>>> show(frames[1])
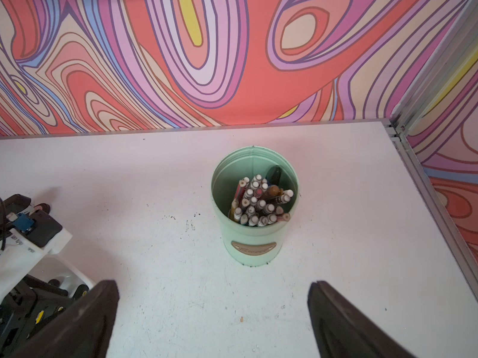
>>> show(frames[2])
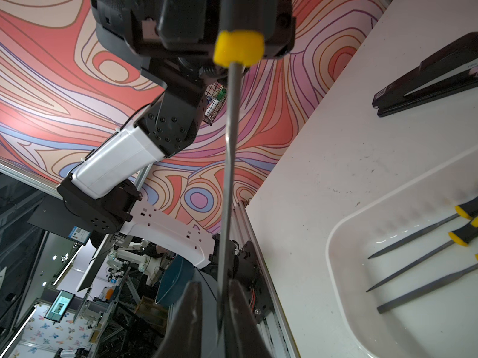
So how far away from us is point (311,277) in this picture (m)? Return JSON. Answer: {"answer_m": 0.398}
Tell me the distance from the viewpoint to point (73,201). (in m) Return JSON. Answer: {"answer_m": 0.309}
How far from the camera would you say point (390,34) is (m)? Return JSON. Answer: {"answer_m": 0.531}
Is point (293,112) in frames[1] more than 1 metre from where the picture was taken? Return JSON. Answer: {"answer": false}
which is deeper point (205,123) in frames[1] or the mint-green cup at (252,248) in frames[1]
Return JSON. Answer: {"answer": "point (205,123) in frames[1]"}
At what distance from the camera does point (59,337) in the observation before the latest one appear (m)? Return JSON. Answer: {"answer_m": 0.057}
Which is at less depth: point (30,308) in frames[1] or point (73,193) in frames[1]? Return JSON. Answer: {"answer": "point (30,308) in frames[1]"}
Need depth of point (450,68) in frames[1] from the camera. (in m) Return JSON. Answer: {"answer_m": 0.415}
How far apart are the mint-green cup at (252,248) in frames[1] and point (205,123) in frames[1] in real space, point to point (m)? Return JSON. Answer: {"answer_m": 0.388}
